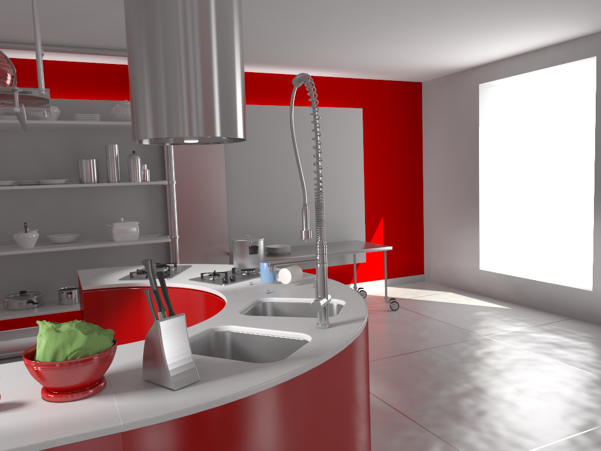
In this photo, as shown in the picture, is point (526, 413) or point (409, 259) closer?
point (526, 413)

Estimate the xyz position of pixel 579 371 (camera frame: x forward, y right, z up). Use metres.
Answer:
(3.66, 1.96, -1.03)

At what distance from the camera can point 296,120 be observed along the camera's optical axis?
18.6 feet

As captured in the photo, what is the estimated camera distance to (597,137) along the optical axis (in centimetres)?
462

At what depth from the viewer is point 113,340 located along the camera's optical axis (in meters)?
1.43

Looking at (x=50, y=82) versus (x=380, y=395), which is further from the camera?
(x=50, y=82)

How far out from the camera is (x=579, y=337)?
439 cm

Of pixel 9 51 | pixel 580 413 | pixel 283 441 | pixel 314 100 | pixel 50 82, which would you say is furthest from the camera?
pixel 50 82

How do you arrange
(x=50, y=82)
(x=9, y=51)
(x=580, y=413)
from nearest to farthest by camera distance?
(x=580, y=413) < (x=9, y=51) < (x=50, y=82)

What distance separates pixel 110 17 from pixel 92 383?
10.3 ft

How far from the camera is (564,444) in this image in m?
2.69

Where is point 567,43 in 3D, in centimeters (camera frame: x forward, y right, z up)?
(482, 247, 169)

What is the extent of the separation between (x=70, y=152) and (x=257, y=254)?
8.89ft

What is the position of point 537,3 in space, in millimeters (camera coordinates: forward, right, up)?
(3715, 1695, 1582)

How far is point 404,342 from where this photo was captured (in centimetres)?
444

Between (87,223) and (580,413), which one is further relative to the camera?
(87,223)

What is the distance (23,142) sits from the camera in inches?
180

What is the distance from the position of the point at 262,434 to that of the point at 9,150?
4.16 metres

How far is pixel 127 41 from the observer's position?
2.81 meters

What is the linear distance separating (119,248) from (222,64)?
9.20 ft

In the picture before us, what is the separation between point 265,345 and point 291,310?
1.60 feet

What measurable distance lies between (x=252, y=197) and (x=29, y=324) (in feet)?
8.14

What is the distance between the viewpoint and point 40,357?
1.28 meters
